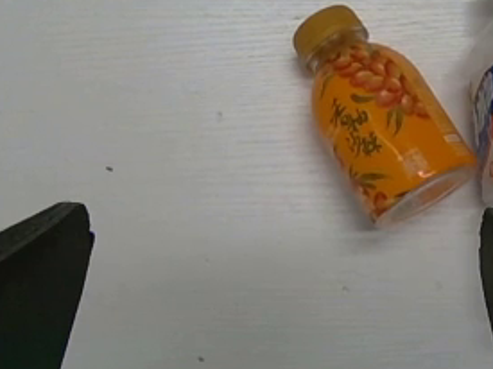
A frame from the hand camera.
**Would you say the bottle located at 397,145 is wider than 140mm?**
No

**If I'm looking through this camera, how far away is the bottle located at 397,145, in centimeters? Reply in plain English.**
Seen from the camera, the bottle located at 397,145 lies at a depth of 34.2cm.

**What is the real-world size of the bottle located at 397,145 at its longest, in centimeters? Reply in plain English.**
Judging from the image, the bottle located at 397,145 is about 11.8cm long.

